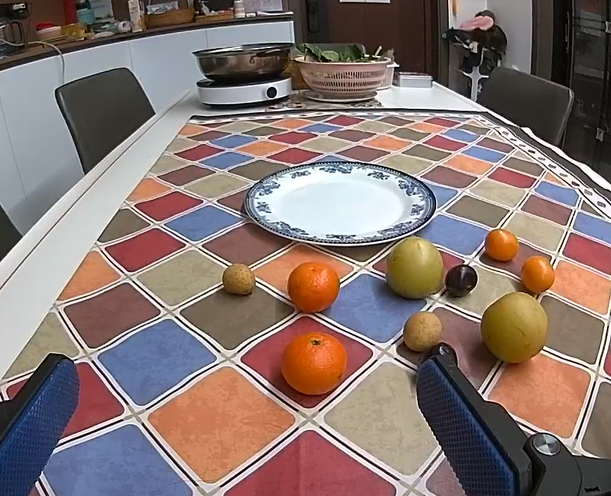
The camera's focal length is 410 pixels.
Q: Kindly provide the distance between the large yellow-green fruit seen at 514,327 and the empty blue-rimmed white plate seen at 338,204. Reply in plain English.
A: 26.9 cm
Q: Depth to the small tan fruit seen at 422,330, please. Reply in plain English.
A: Somewhere near 26.6 cm.
Q: What is the depth value of point 451,78? Reply in plain English.
A: I'd say 229.1 cm.
Q: In this picture, how far from the camera is the large yellow-green fruit seen at 514,327? Reply in plain English.
A: Roughly 24.3 cm.
Q: closer one? the steel pan seen at 243,72 / the empty blue-rimmed white plate seen at 338,204
Reply in plain English.
A: the empty blue-rimmed white plate
Q: I'd like the distance from the camera to point 570,392. Reply in plain English.
A: That's 22.9 cm.
